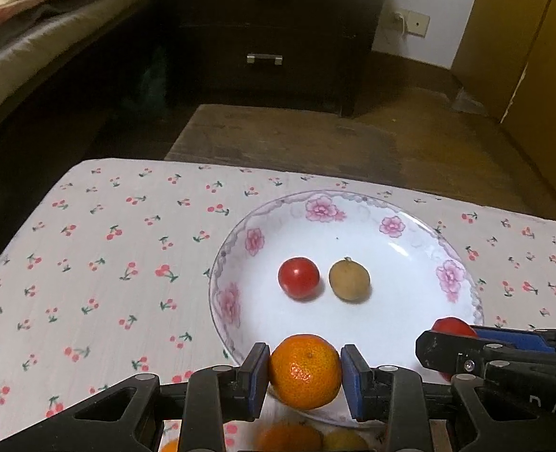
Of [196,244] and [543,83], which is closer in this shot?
[196,244]

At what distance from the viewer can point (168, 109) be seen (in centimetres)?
92.4

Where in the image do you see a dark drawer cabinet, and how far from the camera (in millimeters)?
(270, 25), 828 millimeters

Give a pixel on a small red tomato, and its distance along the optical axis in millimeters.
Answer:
[298,279], 234 millimeters

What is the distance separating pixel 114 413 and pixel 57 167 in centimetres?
47.6

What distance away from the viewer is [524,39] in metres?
0.770

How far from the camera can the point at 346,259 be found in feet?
0.814

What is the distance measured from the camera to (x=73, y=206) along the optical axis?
304mm

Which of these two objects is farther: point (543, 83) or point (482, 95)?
point (482, 95)

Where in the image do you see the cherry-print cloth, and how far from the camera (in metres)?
(93,282), 0.248 metres

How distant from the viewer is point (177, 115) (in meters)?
0.913

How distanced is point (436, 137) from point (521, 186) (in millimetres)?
312

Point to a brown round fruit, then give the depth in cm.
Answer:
(348, 280), 23.8 cm

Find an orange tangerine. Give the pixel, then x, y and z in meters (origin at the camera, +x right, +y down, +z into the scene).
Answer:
(306, 371), at (0.011, 0.058, 0.133)

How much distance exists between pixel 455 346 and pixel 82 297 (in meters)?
0.248

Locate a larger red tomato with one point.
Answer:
(450, 325)

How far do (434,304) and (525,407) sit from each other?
188 millimetres

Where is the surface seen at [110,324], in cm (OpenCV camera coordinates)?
(-11.9, 6.5, 22.4)

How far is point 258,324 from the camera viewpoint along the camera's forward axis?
22.6 cm

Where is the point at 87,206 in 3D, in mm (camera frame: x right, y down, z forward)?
(-182, -23, 306)

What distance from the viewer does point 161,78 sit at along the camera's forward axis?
845 millimetres

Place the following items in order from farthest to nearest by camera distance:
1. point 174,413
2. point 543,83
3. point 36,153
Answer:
point 543,83 → point 36,153 → point 174,413

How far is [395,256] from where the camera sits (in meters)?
0.277
